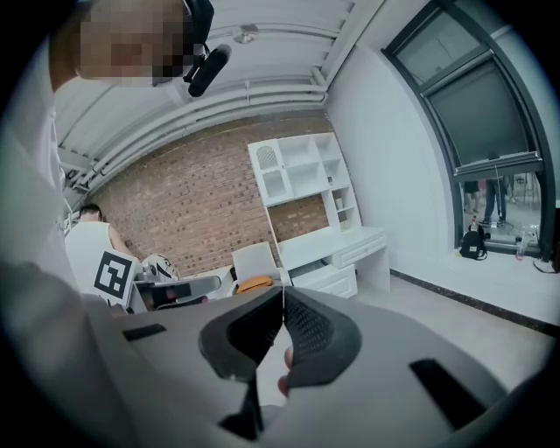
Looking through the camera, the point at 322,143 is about 1.42 m away.
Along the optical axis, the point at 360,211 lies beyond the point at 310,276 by 0.70 m.
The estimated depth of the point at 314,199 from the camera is 1.60 m.
